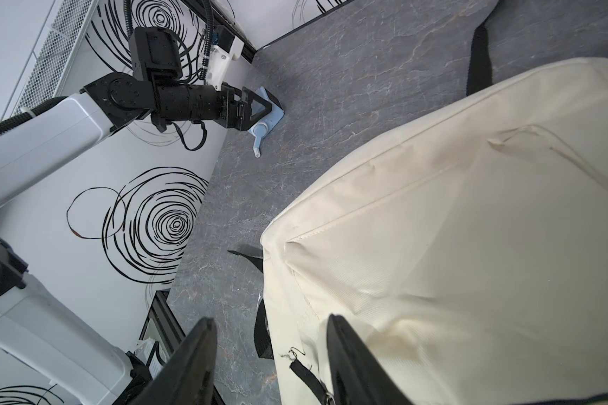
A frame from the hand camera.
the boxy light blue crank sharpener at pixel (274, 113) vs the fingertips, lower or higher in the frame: higher
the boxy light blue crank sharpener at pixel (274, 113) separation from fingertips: 44.5 cm
